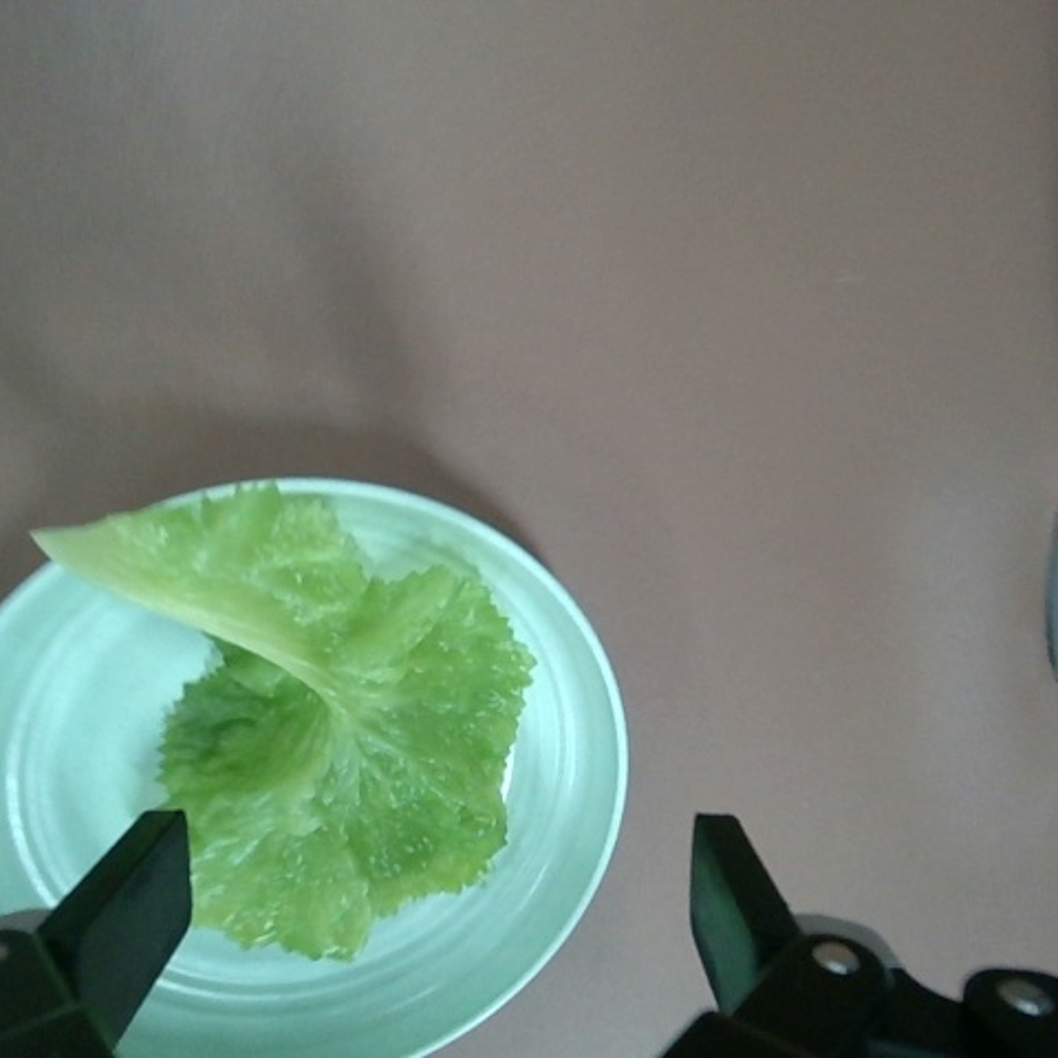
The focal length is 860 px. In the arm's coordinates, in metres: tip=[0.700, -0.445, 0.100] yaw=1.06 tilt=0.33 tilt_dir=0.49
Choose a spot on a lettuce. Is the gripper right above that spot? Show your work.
Lettuce: at (333, 759)
Going straight down, the gripper lands at: (378, 692)
Gap right in the picture ≈ -0.014 m
Gap up in the picture ≈ -0.018 m
Picture right, in the arm's axes = (cos(yaw), sin(yaw)) = (cos(1.06), sin(1.06)) = (0.489, 0.872)
Picture up, in the arm's axes = (-sin(yaw), cos(yaw)) = (-0.872, 0.489)
Move = gap right * picture right + gap up * picture up = -0.014 * (0.489, 0.872) + (-0.018) * (-0.872, 0.489) = (0.009, -0.021) m
New position = tip + move = (0.700, -0.445) + (0.009, -0.021) = (0.709, -0.466) m
Distance to move = sqrt(0.009^2 + (-0.021)^2) = 0.023 m
Lined up (within 0.02 m)? 0.023 >= 0.02, so no
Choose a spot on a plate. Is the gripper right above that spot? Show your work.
Plate: at (38, 743)
Going straight down, the gripper lands at: (378, 692)
Gap right in the picture ≈ -0.091 m
Gap up in the picture ≈ -0.010 m
Picture right, in the arm's axes = (cos(yaw), sin(yaw)) = (cos(1.06), sin(1.06)) = (0.489, 0.872)
Picture up, in the arm's axes = (-sin(yaw), cos(yaw)) = (-0.872, 0.489)
Move = gap right * picture right + gap up * picture up = -0.091 * (0.489, 0.872) + (-0.010) * (-0.872, 0.489) = (-0.036, -0.084) m
New position = tip + move = (0.700, -0.445) + (-0.036, -0.084) = (0.664, -0.529) m
Distance to move = sqrt((-0.036)^2 + (-0.084)^2) = 0.091 m
Lined up (within 0.02 m)? 0.091 >= 0.02, so no
